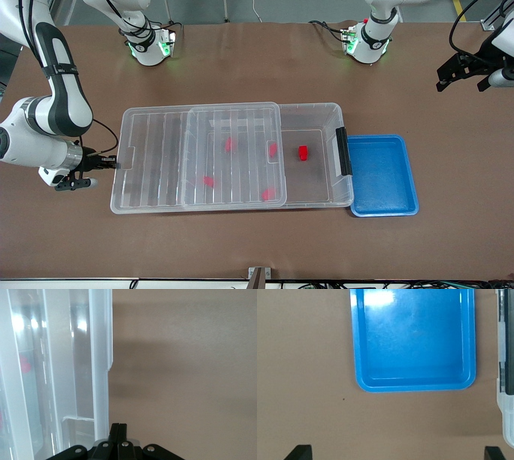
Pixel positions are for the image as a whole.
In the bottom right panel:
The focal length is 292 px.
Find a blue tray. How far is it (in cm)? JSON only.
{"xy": [354, 314], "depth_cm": 63.3}
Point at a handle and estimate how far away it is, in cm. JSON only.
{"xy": [510, 342], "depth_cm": 48.3}
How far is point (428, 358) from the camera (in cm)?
66.0
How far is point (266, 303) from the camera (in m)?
0.658
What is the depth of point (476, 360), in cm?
65.8
